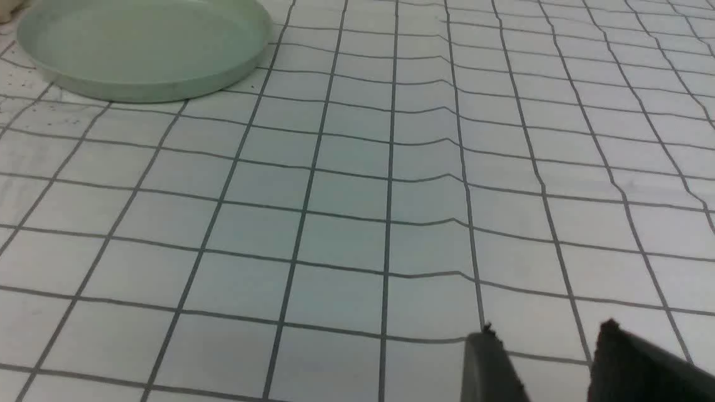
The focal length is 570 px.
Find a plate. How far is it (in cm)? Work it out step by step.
Position in the image: (127, 51)
Opposite edges: (23, 51), (262, 51)
Size in pixels = 262 - 23 = 239 px
Real size ~ 16.9 cm
Depth = focal length * real size / size in pixels = 570 * 16.9 / 239 = 40.3 cm
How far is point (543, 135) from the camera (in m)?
0.389
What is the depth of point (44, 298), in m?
0.263
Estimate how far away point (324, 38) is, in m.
0.475
